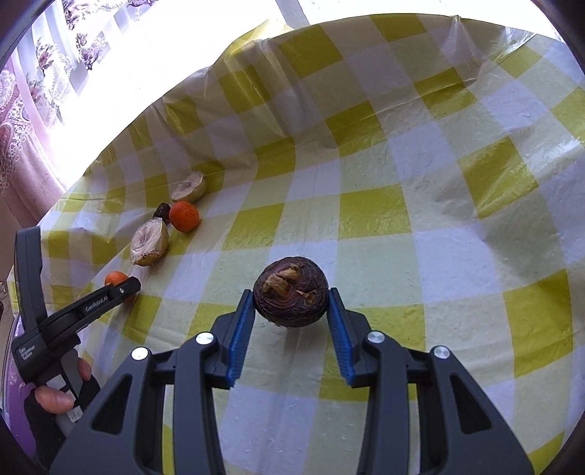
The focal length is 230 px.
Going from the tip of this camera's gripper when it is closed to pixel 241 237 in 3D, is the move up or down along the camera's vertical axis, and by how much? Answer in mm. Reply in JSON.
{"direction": "up", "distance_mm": 40}

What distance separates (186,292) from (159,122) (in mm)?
267

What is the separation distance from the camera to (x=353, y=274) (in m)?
0.14

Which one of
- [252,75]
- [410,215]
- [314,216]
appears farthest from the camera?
[252,75]

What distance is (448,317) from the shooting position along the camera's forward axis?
3.95 inches

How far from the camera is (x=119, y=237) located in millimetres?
321

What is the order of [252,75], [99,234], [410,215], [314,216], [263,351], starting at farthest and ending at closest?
1. [99,234]
2. [252,75]
3. [314,216]
4. [410,215]
5. [263,351]

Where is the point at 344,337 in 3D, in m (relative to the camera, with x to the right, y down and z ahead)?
(0.020, 0.037, 0.080)

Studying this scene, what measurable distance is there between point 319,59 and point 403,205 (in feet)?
0.62

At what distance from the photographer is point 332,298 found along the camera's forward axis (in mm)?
111

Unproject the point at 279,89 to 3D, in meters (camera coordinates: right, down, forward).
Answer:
(-0.015, -0.184, 0.229)

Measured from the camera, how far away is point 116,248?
0.32 metres

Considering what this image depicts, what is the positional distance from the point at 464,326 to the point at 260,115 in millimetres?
297

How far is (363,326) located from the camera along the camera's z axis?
86 millimetres

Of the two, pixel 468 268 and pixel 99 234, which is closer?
pixel 468 268

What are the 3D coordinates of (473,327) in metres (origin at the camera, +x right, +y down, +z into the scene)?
(0.102, 0.048, 0.089)

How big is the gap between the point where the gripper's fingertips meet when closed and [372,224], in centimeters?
8.7

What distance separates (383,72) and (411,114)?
0.192ft

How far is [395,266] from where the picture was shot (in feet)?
0.45

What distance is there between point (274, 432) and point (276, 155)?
0.29 meters

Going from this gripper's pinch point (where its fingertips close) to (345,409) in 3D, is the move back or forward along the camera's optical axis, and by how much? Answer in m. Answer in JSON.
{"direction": "back", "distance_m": 0.038}

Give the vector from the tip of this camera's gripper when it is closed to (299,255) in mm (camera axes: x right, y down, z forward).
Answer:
(5, -26, 45)

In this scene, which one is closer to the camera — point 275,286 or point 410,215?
point 275,286

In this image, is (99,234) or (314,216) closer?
(314,216)

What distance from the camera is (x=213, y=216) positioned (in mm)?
265

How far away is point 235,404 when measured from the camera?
11.0 centimetres

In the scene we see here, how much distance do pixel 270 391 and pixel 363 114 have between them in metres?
0.27
